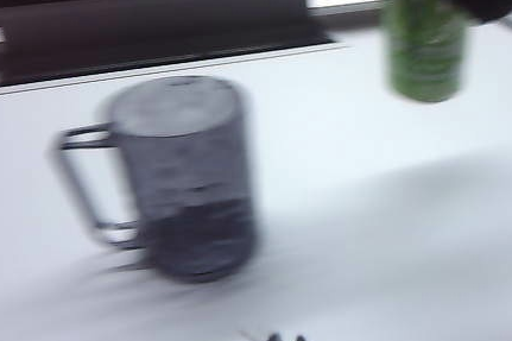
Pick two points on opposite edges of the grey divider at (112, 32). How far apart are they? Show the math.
Physical span ≈ 34.4 cm
Edge pixels: (5, 46), (305, 7)
Span in pixels = √((305 - 5)² + (46 - 7)²) = 303 px
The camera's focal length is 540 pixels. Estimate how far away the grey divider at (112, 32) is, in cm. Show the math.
Distance from the camera = focal length × physical span / span in pixels = 540 × 34.4 / 303 = 61.3 cm
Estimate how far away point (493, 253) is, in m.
0.333
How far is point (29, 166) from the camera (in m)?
0.416
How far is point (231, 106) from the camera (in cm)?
32.1
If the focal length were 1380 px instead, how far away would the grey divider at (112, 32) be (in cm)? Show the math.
Distance from the camera = focal length × physical span / span in pixels = 1380 × 34.4 / 303 = 156.7 cm
